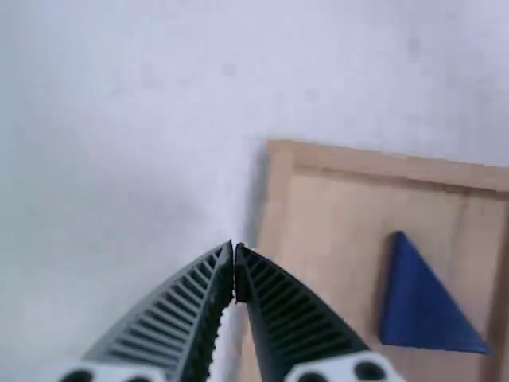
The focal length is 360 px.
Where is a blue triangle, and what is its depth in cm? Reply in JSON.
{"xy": [421, 317], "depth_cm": 15.5}
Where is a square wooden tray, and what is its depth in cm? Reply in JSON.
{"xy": [336, 200], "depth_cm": 15.6}
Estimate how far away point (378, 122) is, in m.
0.15
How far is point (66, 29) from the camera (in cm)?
15.4
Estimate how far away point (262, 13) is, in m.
0.15
